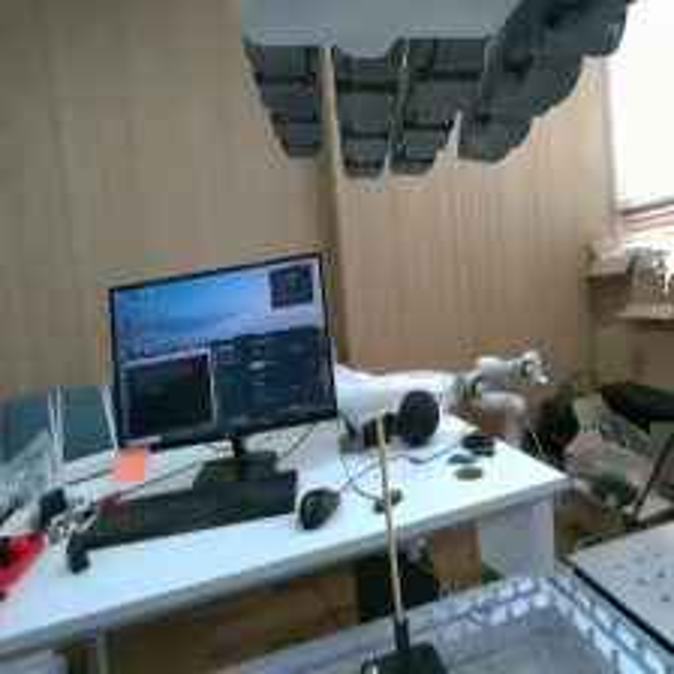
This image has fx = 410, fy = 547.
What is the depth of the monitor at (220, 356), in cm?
102.8
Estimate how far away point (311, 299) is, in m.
1.055
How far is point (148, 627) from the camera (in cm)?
191.9
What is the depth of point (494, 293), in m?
2.946
